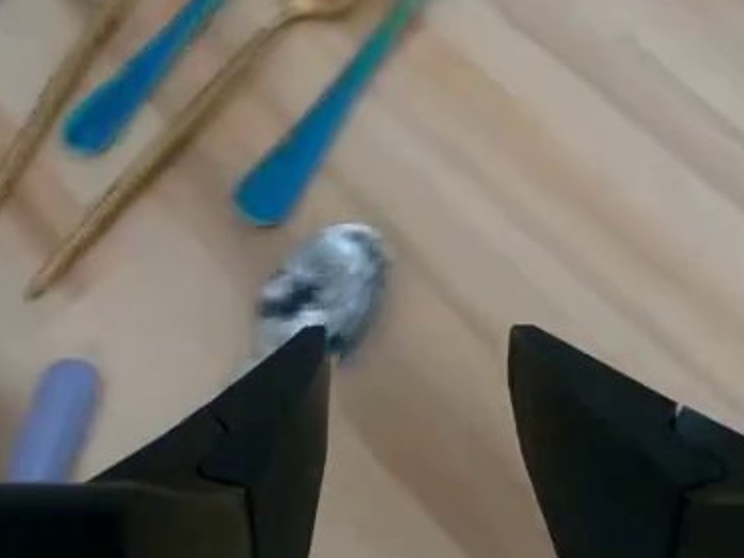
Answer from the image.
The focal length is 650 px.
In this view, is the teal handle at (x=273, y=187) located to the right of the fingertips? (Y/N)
N
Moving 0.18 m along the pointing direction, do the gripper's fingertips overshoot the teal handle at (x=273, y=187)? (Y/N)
Y
